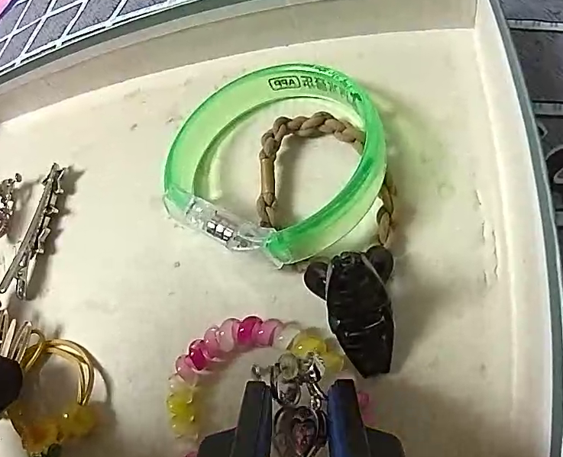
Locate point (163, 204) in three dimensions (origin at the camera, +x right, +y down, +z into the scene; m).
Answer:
(-0.045, -0.010, 0.176)

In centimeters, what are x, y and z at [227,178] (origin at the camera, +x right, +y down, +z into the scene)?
(-2.0, -1.8, 17.1)

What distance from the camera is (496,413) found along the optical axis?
11.7cm

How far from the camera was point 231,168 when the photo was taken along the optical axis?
0.172 meters

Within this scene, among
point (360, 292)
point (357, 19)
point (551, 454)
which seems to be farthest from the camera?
point (357, 19)

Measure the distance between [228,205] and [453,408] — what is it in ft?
0.332

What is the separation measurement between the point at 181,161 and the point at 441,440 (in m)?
0.126

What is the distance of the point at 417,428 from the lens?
0.123 meters

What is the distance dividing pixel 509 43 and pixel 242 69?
10.8cm

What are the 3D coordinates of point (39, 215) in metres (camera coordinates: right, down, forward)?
(-0.108, -0.008, 0.190)

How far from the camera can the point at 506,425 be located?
0.115 meters

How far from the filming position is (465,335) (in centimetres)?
12.8

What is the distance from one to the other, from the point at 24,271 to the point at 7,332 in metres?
0.028

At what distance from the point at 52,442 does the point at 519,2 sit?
25.7 cm

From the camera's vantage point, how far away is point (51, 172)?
0.195 m

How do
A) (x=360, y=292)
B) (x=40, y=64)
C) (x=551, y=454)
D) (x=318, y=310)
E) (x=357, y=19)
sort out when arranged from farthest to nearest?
1. (x=40, y=64)
2. (x=357, y=19)
3. (x=318, y=310)
4. (x=360, y=292)
5. (x=551, y=454)

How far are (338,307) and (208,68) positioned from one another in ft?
0.419

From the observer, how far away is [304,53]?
183mm

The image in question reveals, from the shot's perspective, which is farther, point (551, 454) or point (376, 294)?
point (376, 294)

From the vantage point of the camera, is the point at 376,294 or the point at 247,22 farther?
the point at 247,22

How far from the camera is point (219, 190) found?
170 millimetres

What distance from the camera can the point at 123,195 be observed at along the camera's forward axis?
0.185 meters

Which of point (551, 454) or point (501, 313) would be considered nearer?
point (551, 454)
